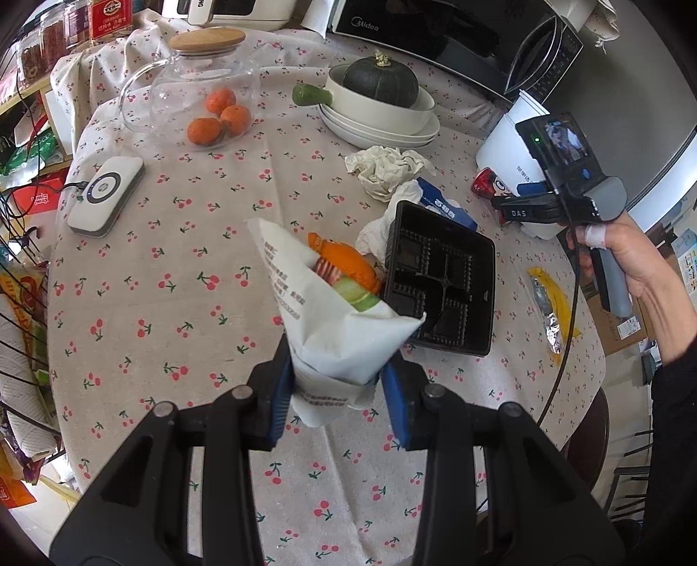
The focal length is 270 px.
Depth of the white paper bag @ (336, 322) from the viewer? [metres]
0.089 m
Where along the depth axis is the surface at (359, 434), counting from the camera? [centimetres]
17.0 cm
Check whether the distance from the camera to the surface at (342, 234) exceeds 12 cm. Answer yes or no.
Yes
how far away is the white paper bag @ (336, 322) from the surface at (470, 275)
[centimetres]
20.5 cm
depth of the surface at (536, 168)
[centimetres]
28.4 cm
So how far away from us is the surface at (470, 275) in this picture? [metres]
0.244 m
